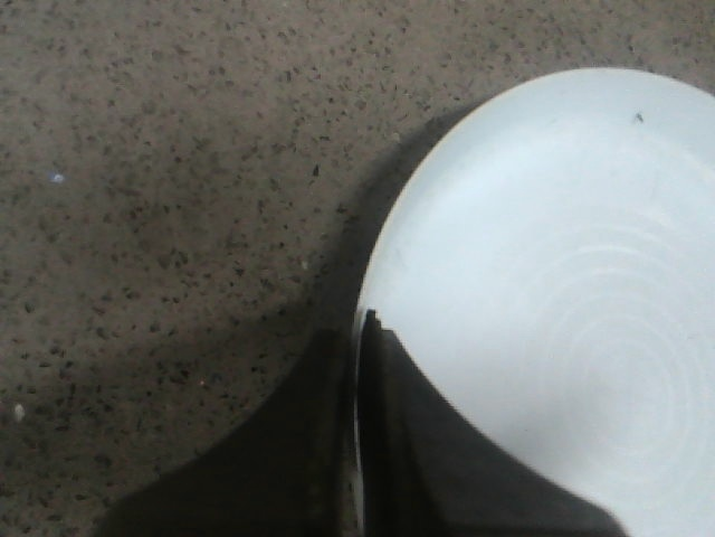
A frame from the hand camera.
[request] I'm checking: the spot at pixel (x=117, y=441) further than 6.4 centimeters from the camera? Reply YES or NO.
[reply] YES
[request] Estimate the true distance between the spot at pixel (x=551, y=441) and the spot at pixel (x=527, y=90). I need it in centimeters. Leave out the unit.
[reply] 10.8
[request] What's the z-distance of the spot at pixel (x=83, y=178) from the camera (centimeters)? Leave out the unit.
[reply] 15.0
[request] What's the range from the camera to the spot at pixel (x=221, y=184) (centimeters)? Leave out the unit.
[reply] 15.8
